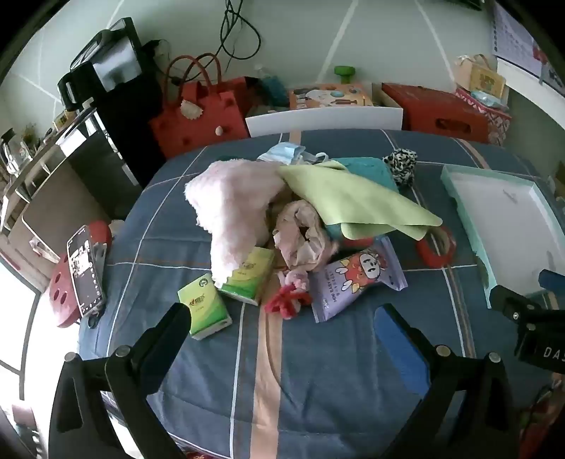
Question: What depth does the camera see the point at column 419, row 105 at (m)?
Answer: That's 0.415 meters.

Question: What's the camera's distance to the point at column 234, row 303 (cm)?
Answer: I'd say 23.3 centimeters.

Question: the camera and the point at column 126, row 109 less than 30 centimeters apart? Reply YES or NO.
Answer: NO

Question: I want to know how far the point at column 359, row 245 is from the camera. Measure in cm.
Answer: Estimated at 22.4 centimeters.

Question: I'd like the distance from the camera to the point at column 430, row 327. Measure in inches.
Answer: The depth is 6.7 inches.

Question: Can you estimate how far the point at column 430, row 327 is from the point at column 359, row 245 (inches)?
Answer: Best guess: 4.7 inches.

